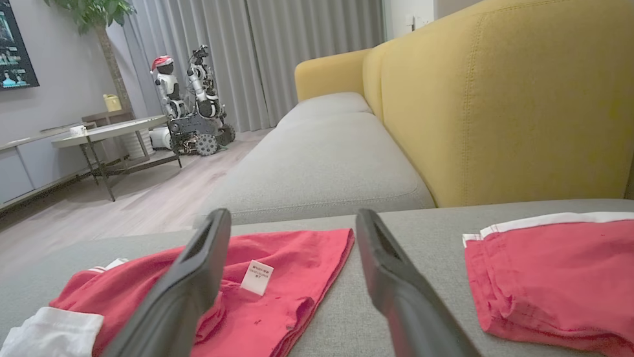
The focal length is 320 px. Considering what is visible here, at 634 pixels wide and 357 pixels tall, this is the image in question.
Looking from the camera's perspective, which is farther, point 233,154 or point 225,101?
point 225,101

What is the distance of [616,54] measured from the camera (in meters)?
0.513

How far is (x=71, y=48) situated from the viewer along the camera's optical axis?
111.10 inches

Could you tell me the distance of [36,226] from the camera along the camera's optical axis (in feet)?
5.846

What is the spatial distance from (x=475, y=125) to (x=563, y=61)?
151 mm

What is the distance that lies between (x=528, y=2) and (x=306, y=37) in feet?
10.901

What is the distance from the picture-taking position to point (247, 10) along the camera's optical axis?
11.547 feet

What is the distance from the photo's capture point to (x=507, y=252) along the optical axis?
33.3 cm

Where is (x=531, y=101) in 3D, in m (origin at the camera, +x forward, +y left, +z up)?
(0.543, -0.346, 0.124)

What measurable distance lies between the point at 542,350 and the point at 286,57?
12.313 feet

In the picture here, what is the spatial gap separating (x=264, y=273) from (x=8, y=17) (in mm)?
3229

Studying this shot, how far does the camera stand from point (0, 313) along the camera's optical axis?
1.238 feet

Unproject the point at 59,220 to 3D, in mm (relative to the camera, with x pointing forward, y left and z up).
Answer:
(1807, 1578, -254)

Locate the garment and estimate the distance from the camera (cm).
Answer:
[263, 295], 32.5 cm

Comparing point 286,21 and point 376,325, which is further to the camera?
point 286,21

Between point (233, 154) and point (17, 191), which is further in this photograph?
point (233, 154)

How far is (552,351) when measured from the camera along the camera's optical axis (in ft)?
0.794

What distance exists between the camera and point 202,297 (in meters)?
0.079
